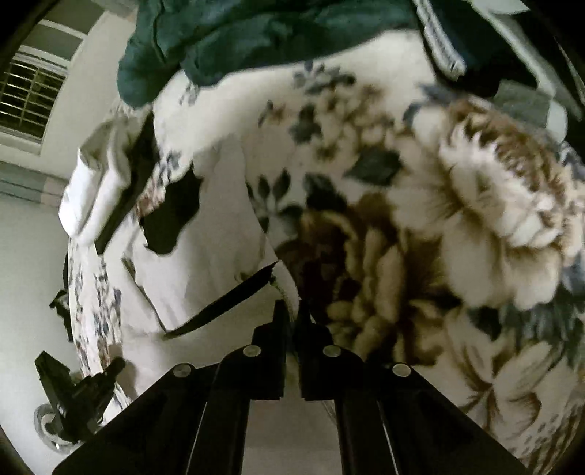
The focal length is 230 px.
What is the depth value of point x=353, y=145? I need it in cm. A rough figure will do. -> Close to 19 cm.
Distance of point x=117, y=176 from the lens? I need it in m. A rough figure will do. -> It's 0.31 m away.
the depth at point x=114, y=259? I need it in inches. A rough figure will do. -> Estimated at 15 in.
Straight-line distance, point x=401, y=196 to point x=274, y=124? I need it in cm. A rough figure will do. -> Roughly 17 cm.
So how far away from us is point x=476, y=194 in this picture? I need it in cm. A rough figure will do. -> Maybe 13 cm.
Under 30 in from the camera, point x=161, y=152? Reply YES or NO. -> YES
